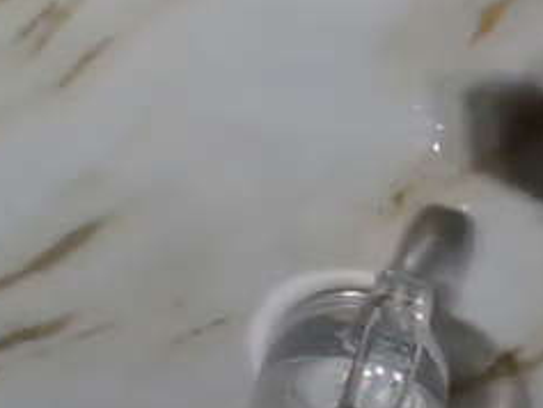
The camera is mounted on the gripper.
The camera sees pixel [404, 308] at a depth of 320 millimetres.
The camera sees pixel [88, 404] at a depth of 444 millimetres.
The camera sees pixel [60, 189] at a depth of 401 millimetres.
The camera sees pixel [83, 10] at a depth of 368 millimetres.
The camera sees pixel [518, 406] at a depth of 404 millimetres.
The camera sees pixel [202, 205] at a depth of 393 millimetres.
